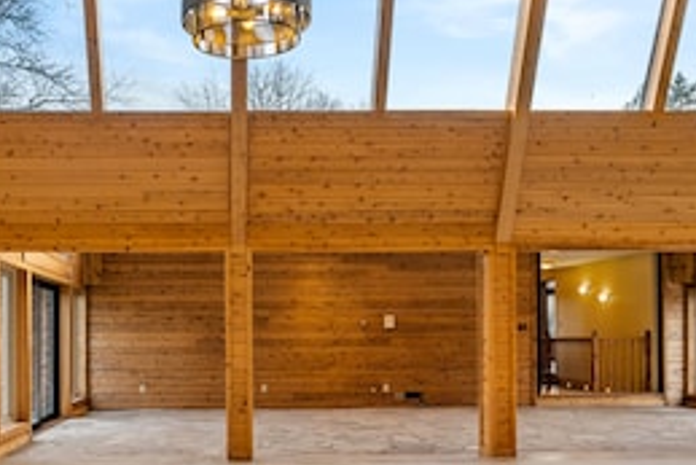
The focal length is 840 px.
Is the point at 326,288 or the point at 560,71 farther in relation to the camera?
the point at 326,288

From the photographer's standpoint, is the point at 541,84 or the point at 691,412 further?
the point at 691,412

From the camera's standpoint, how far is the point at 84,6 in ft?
23.5

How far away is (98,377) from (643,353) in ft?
30.7

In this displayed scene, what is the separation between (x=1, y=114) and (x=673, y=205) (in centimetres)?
647

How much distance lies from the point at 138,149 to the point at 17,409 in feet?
12.8

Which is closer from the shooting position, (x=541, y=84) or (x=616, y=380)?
(x=541, y=84)

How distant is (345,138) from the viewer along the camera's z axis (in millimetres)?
8066

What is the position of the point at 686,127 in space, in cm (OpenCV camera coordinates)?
(310, -91, 833)

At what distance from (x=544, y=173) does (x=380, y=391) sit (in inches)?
256

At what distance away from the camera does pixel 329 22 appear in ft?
25.2

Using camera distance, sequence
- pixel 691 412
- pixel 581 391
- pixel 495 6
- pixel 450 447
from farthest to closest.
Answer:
pixel 581 391 > pixel 691 412 > pixel 450 447 > pixel 495 6

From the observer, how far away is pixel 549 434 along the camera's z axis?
1023cm

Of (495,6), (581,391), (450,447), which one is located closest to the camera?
(495,6)

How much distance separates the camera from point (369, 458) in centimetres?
824

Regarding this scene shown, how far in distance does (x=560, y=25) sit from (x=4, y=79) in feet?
16.2

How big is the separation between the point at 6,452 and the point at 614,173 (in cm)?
676

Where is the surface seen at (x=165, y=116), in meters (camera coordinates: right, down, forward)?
(-1.70, -1.04, 7.83)

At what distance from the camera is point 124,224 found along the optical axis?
26.8 ft

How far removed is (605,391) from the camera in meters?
15.4

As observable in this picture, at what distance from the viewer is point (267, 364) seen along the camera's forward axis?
1374cm

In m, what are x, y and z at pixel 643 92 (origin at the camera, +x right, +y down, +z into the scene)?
(2.68, -1.23, 8.27)

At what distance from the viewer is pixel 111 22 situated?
7.48 m
